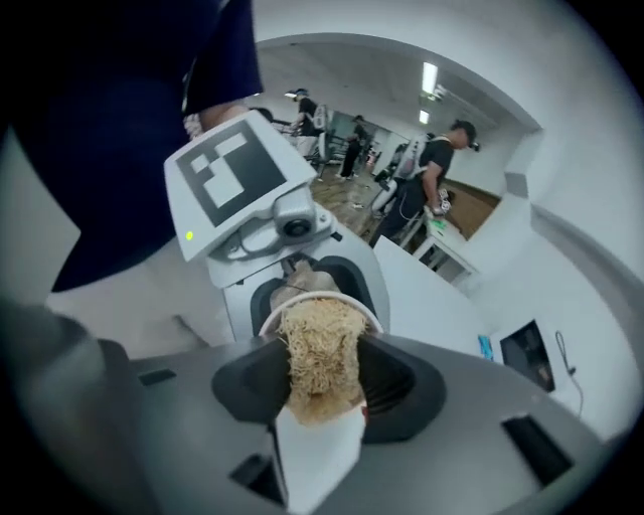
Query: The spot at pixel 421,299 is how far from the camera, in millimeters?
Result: 432 mm from the camera.
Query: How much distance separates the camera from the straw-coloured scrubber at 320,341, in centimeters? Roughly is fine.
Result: 7 cm from the camera.
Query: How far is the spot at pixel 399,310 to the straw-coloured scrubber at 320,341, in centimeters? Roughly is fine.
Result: I get 38 cm.
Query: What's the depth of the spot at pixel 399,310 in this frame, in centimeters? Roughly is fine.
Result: It's 37 cm away.
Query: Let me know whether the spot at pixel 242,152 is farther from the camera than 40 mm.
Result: yes
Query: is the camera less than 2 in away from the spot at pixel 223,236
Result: no
